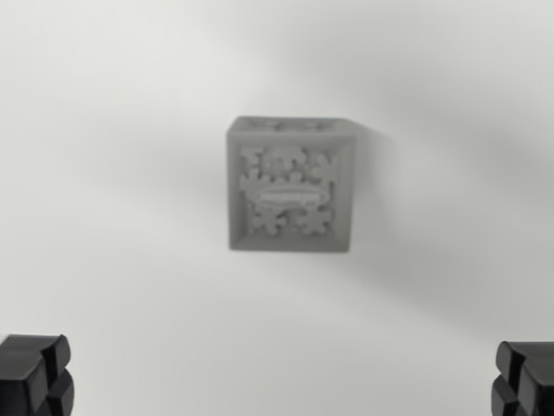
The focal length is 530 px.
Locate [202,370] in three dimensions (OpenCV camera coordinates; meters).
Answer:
(-0.044, 0.096, 0.319)

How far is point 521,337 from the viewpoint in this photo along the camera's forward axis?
30.5 cm

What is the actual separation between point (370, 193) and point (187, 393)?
0.535ft

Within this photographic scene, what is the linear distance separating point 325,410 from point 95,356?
14.1 cm

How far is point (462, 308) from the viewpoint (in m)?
0.302

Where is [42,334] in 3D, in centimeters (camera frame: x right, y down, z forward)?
(-13.6, 7.3, 31.7)

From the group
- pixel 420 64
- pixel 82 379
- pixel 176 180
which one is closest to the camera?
pixel 420 64

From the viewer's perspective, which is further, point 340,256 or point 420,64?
point 340,256

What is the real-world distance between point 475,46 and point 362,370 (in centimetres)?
18.9

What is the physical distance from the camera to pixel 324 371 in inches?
12.46

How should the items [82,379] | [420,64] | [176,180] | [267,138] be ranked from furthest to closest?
1. [82,379]
2. [176,180]
3. [420,64]
4. [267,138]

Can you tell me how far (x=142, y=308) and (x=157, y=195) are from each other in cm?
6.8

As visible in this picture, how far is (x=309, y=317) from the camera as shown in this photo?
30.8 cm

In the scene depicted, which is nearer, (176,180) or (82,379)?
(176,180)

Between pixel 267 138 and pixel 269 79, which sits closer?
pixel 267 138

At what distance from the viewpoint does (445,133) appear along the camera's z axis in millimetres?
276

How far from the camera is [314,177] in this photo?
233 millimetres

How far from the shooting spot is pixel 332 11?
0.263m

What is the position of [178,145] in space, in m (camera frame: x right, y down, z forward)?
(-0.052, -0.033, 0.284)

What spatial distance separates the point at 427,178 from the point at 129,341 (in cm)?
19.4

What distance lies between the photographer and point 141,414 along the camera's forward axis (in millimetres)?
329

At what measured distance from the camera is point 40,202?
0.969 feet
